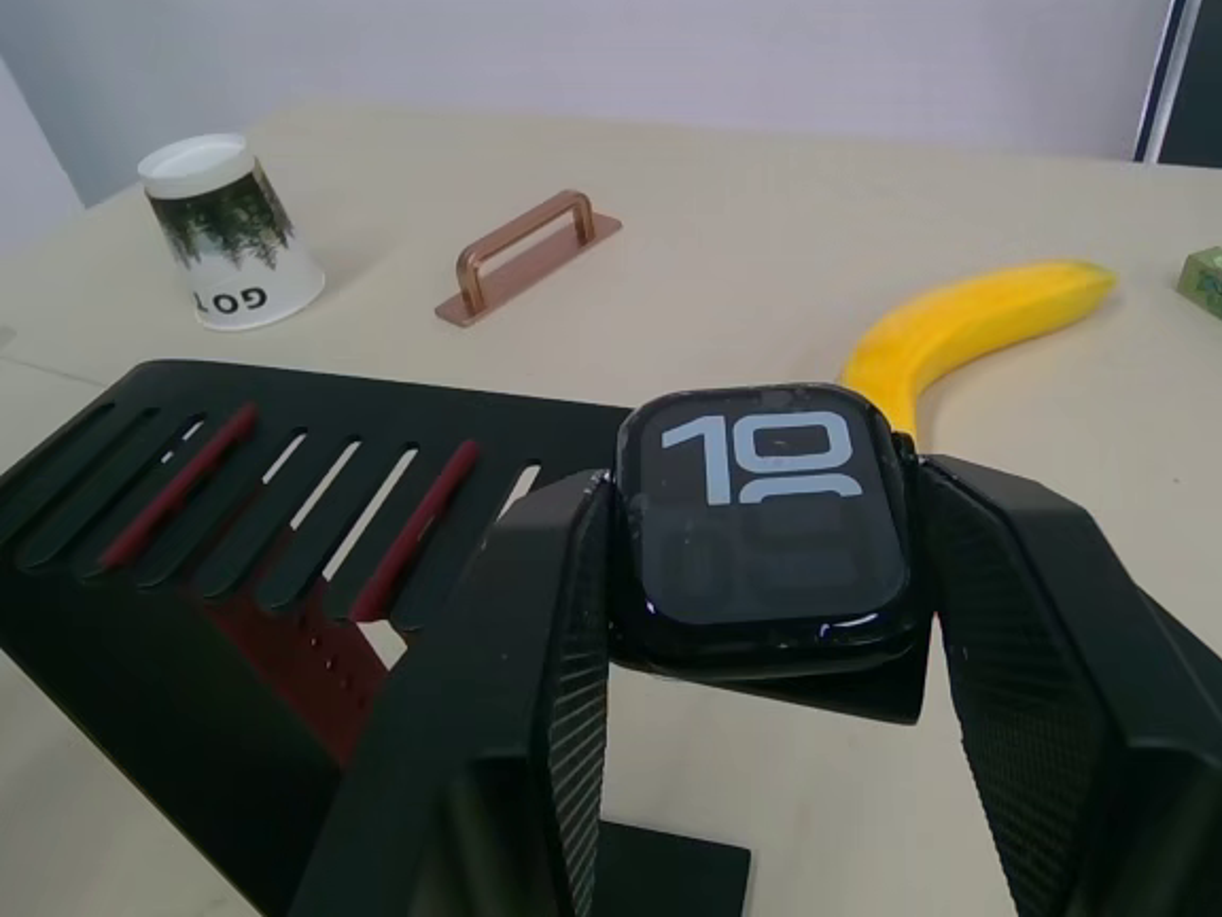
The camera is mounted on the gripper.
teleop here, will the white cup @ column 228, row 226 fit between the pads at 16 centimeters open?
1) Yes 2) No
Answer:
1)
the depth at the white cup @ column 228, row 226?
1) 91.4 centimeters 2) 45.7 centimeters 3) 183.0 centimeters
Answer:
2)
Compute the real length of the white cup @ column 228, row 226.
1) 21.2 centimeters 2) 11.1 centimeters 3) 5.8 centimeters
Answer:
2)
